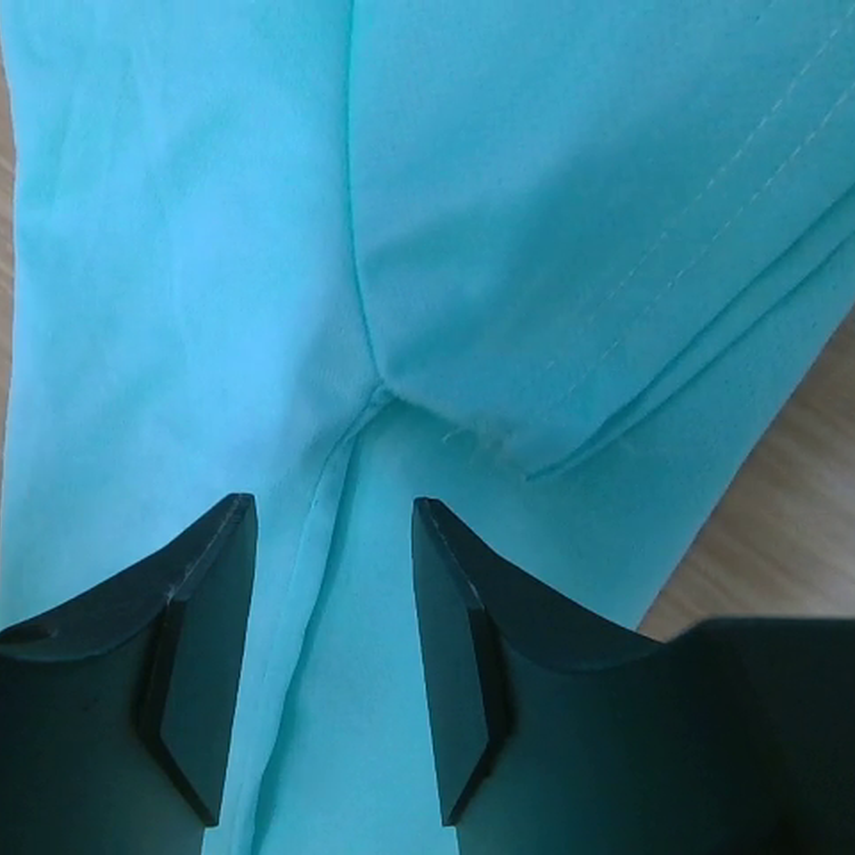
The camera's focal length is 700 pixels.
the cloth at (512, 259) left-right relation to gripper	Right.
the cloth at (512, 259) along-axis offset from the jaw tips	3.1 cm.
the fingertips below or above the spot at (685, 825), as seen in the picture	Above.
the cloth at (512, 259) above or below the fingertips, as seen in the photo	Above.
